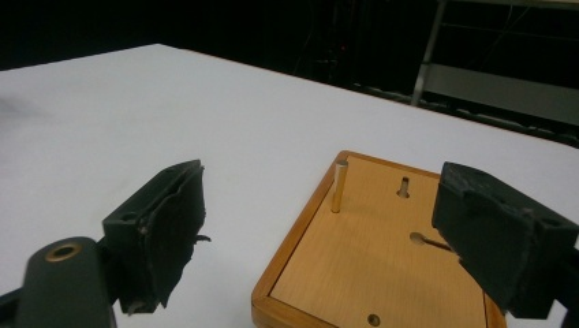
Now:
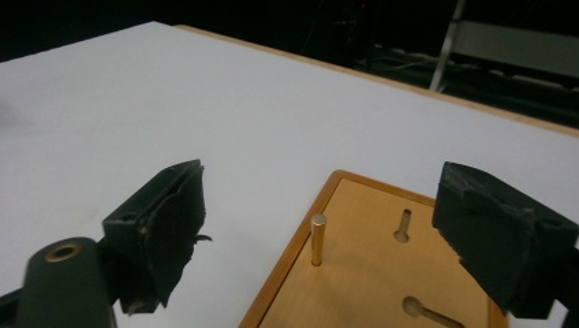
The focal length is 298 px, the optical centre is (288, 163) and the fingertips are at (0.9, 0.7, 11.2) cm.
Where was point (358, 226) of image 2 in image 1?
[366, 187]
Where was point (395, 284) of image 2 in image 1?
[402, 225]
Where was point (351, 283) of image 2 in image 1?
[366, 224]
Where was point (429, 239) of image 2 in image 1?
[425, 198]
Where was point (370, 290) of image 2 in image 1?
[382, 228]
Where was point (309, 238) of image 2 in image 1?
[327, 194]
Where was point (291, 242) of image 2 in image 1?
[311, 199]
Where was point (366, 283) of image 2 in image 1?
[378, 224]
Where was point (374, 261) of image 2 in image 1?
[383, 210]
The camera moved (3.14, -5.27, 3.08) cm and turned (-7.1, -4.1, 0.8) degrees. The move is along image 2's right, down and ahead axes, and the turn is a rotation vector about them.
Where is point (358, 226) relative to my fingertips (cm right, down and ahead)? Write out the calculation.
Same point in image 1: (366, 187)
Lens distortion: small
With the camera's turn undone = (366, 187) rotated by (7.1, 4.1, -0.8) degrees = (389, 149)
Parallax in y = 149 - 226 = -77 px
Pixels from centre = 149 - 163 = -14 px
Depth = (focal length * move down - pixels from centre * move ahead) / parallax = (298 * (-5.27) - (-14) * 3.08) / (-77) = (-1570.46 - (-43.12)) / (-77) = -1527.34 / (-77) = 19.8 cm
Right of the camera = (x - centre x) * depth / focal length = (358 - 288) * 19.8 / 298 = 4.7 cm
Down from the camera = (y - centre y) * depth / focal length = (226 - 163) * 19.8 / 298 = 4.2 cm
From the fingertips = (right, down, depth) - fingertips = (4.7, 4.2, 19.8) - (0.9, 0.7, 11.2) = (3.8, 3.5, 8.6) cm
Between the fingers? no
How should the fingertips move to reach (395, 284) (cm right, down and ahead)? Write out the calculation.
Same point in image 1: (402, 225)
Lens distortion: small
With the camera's turn undone = (402, 225) rotated by (7.1, 4.1, -0.8) degrees = (426, 187)
Parallax in y = 187 - 284 = -97 px
Pixels from centre = 187 - 163 = 24 px
Depth = (focal length * move down - pixels from centre * move ahead) / parallax = (298 * (-5.27) - 24 * 3.08) / (-97) = (-1570.46 - 73.92) / (-97) = -1644.38 / (-97) = 17.0 cm
Right of the camera = (x - centre x) * depth / focal length = (395 - 288) * 17.0 / 298 = 6.1 cm
Down from the camera = (y - centre y) * depth / focal length = (284 - 163) * 17.0 / 298 = 6.9 cm
From the fingertips = (right, down, depth) - fingertips = (6.1, 6.9, 17.0) - (0.9, 0.7, 11.2) = (5.2, 6.2, 5.8) cm
Between the fingers? no
